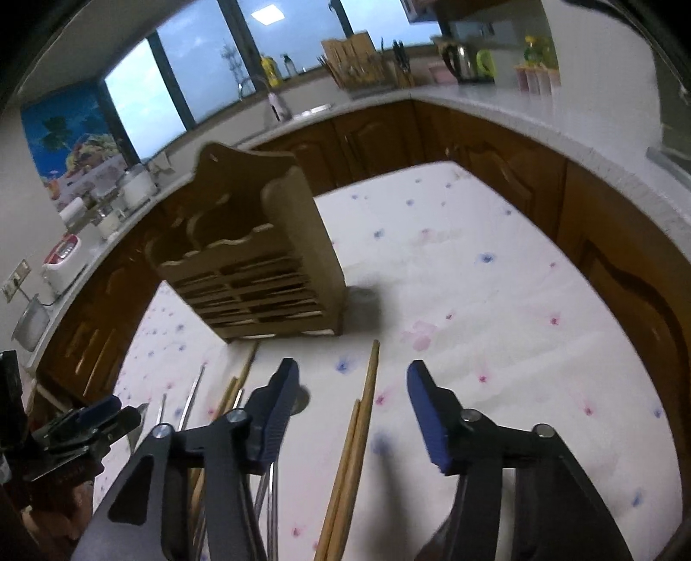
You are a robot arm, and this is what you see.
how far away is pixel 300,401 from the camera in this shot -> Along the camera's viewing axis, pixel 300,401 is 0.185 meters out.
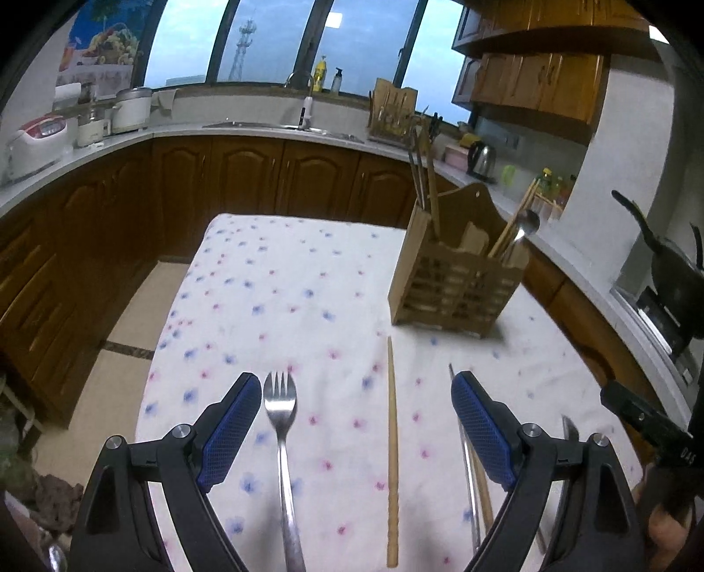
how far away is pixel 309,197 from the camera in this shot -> Along the camera's viewing axis, pixel 309,197 is 1.206 meters out.
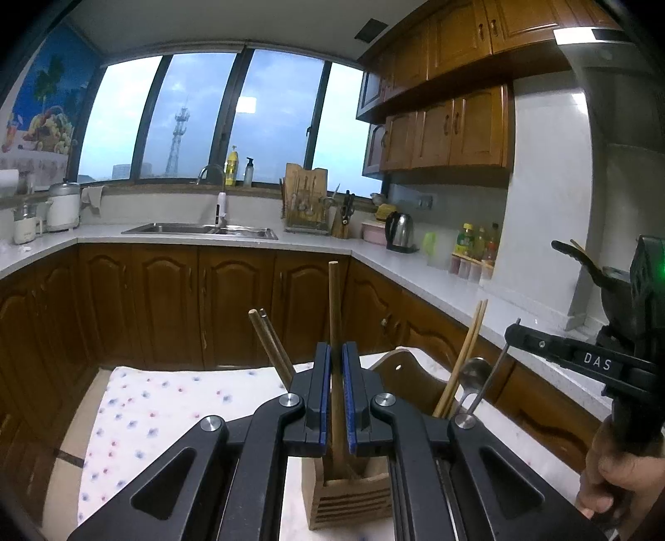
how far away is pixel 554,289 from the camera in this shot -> Along the camera's viewing axis, pixel 554,289 is 0.689 meters out.
